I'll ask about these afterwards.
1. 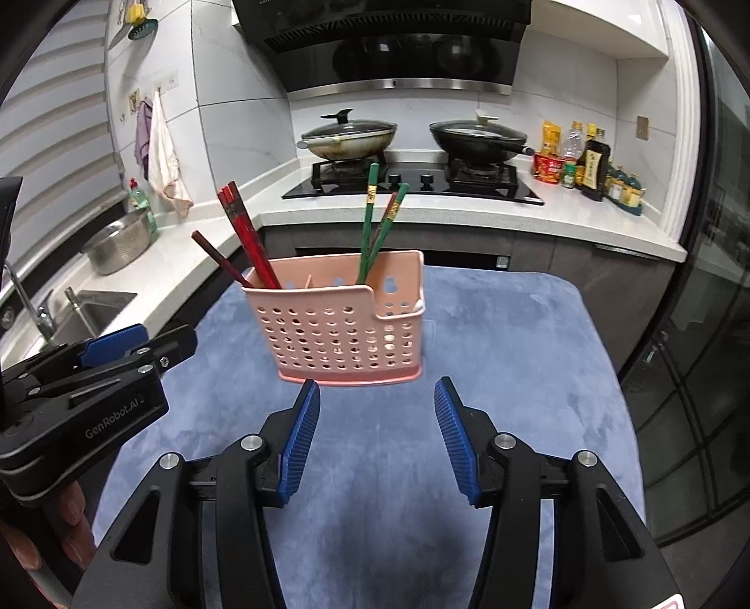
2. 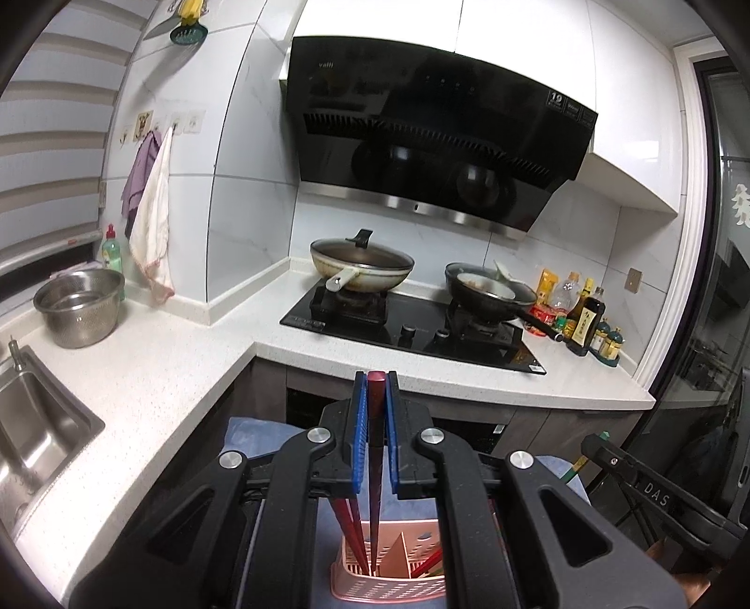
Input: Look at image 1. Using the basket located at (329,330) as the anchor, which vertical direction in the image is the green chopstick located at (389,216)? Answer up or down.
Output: Up.
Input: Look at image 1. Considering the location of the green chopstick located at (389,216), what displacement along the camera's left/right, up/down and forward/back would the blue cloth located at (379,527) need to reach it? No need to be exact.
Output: Right by 10 millimeters, up by 299 millimeters, forward by 50 millimeters.
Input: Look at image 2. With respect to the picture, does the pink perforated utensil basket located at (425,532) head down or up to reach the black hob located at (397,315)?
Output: Up.
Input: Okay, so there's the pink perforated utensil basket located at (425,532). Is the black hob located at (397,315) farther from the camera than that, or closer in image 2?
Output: Farther.
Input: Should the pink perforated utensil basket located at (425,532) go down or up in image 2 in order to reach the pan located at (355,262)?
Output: Up.
